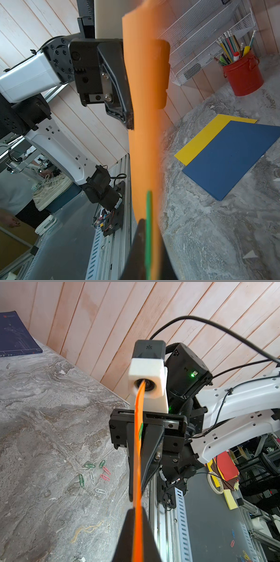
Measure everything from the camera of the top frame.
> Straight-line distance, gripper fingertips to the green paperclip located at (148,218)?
0.7in away.
